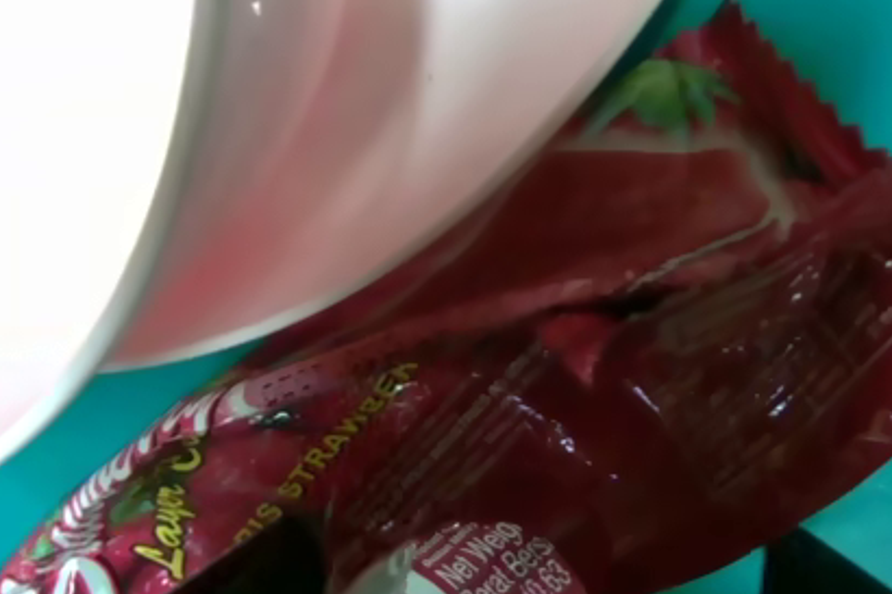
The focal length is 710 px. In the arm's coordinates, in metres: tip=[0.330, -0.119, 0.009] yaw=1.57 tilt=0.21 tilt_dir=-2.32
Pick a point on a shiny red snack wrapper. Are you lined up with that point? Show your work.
Shiny red snack wrapper: at (719, 307)
Where the gripper would land: (536, 552)
Offset right in the picture ≈ 0.021 m
Offset up in the picture ≈ 0.036 m
Picture right, in the arm's axes = (cos(yaw), sin(yaw)) = (cos(1.57), sin(1.57)) = (0.001, 1.000)
Picture up, in the arm's axes = (-sin(yaw), cos(yaw)) = (-1.000, 0.001)
Move = offset right * picture right + offset up * picture up = 0.021 * (0.001, 1.000) + 0.036 * (-1.000, 0.001) = (-0.036, 0.021) m
Goal = tip + move = (0.330, -0.119) + (-0.036, 0.021) = (0.294, -0.098) m
Distance to move = sqrt((-0.036)^2 + 0.021^2) = 0.042 m
Lined up (within 0.02 m)? 0.042 >= 0.02, so no
